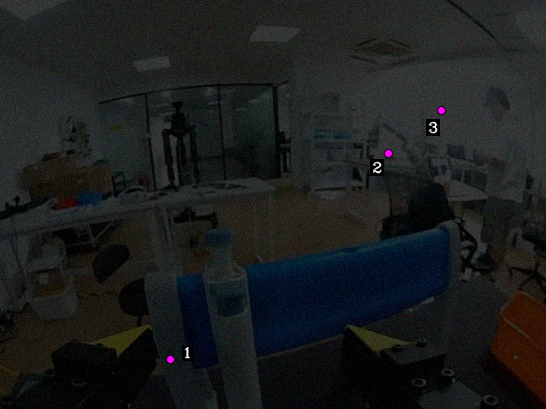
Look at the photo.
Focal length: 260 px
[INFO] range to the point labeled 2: 3.34 m
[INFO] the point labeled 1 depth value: 0.14 m
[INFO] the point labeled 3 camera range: 4.32 m
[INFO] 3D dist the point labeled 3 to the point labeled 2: 2.53 m
